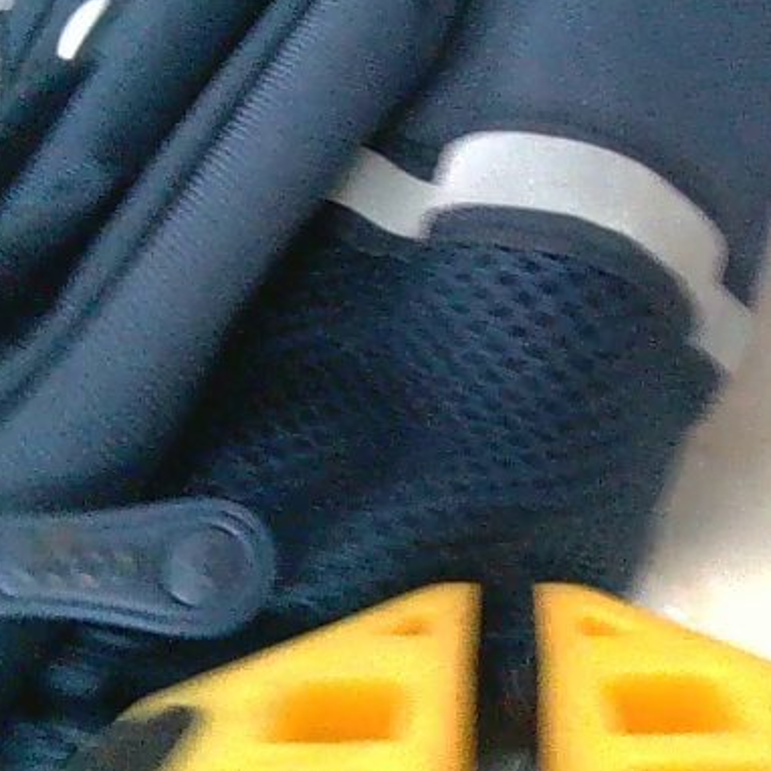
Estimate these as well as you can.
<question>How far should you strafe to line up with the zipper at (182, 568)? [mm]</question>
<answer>32 left</answer>
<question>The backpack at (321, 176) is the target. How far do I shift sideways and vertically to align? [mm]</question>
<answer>24 left, 46 up</answer>
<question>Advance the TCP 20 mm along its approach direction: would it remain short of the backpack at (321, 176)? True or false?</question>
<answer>True.</answer>
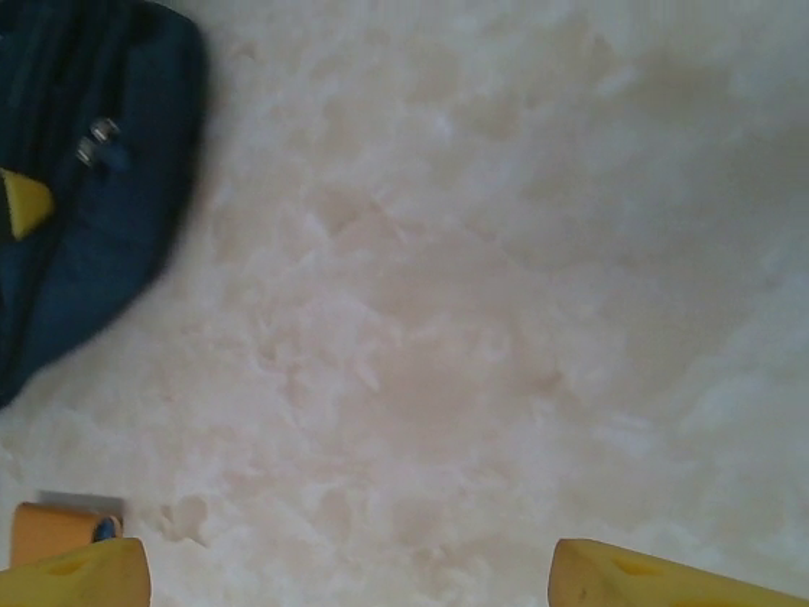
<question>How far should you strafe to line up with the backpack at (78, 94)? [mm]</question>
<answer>169 left</answer>
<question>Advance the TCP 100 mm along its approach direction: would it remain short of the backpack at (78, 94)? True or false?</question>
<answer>True.</answer>
